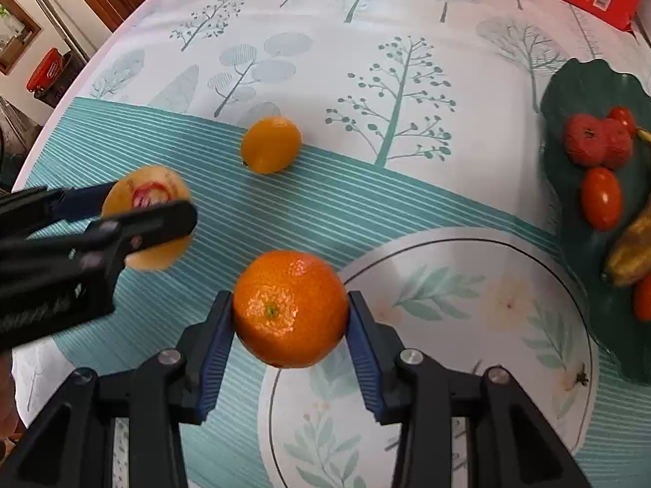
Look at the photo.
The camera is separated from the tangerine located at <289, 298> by 0.100m.
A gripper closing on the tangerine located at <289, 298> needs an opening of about 0.042m.
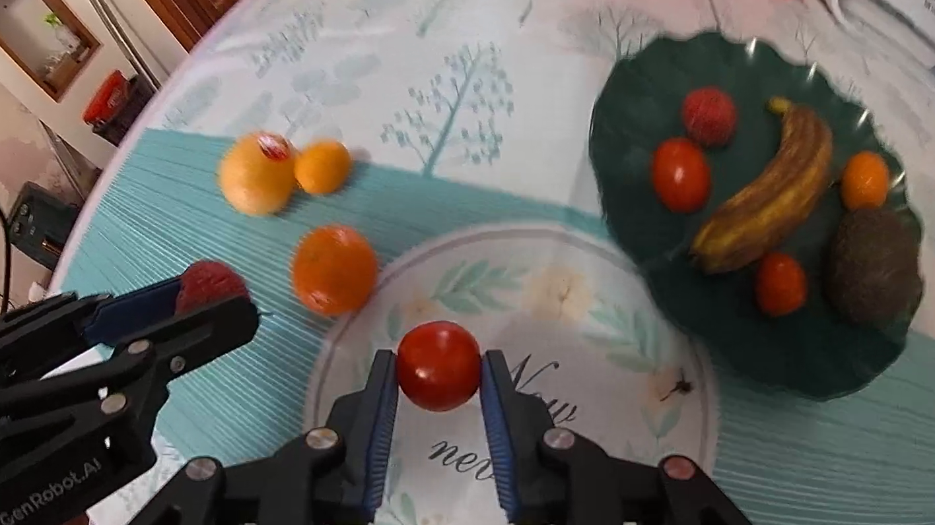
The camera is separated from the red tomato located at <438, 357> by 0.115m.
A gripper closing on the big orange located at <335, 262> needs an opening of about 0.045m.
